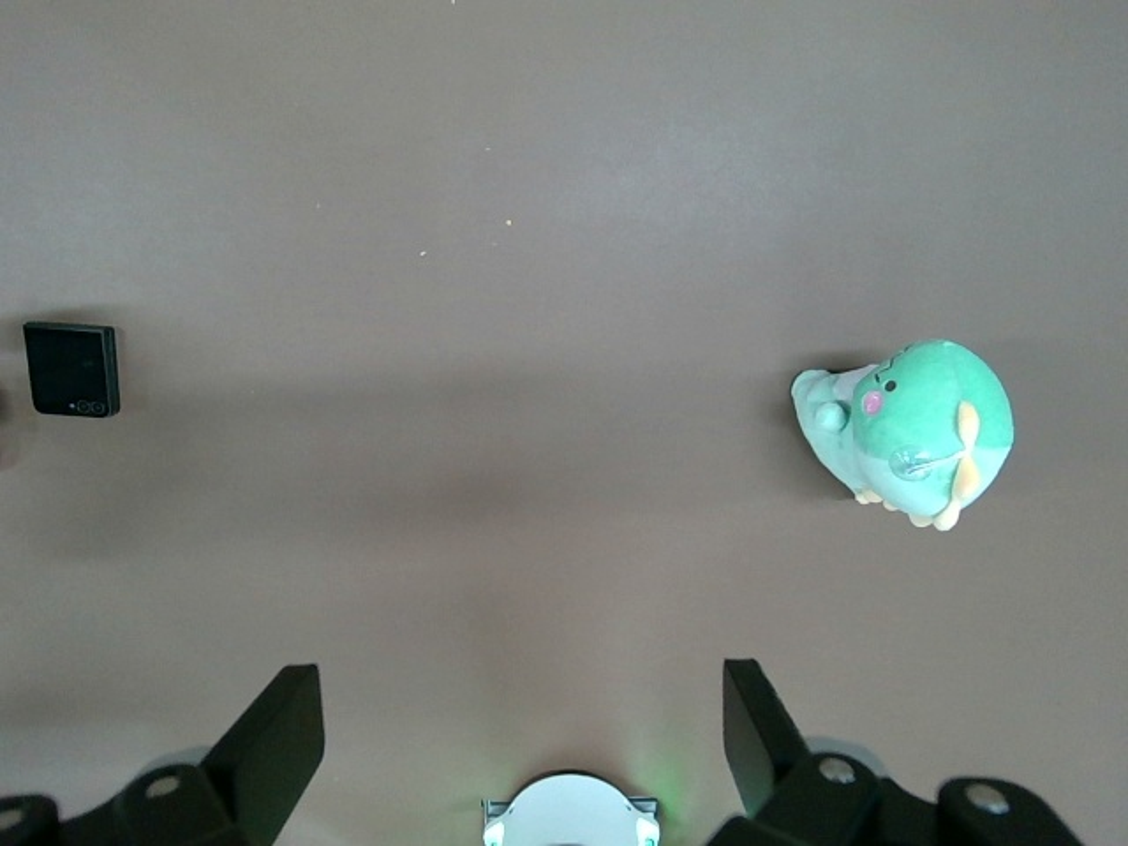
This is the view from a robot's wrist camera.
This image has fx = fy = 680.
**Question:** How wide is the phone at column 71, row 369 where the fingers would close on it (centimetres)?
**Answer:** The physical width of the phone at column 71, row 369 comes out to 7.6 cm.

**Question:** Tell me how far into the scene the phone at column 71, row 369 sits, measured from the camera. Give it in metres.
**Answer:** The depth of the phone at column 71, row 369 is 0.610 m.

